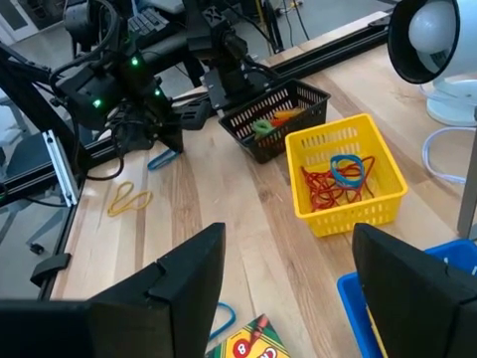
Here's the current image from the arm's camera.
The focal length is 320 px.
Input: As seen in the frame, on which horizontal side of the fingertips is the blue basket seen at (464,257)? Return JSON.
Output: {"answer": "right"}
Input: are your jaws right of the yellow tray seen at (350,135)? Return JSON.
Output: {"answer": false}
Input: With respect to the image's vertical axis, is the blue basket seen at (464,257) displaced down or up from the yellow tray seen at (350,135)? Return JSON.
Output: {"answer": "down"}
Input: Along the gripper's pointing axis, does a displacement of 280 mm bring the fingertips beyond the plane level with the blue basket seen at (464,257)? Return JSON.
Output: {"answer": true}
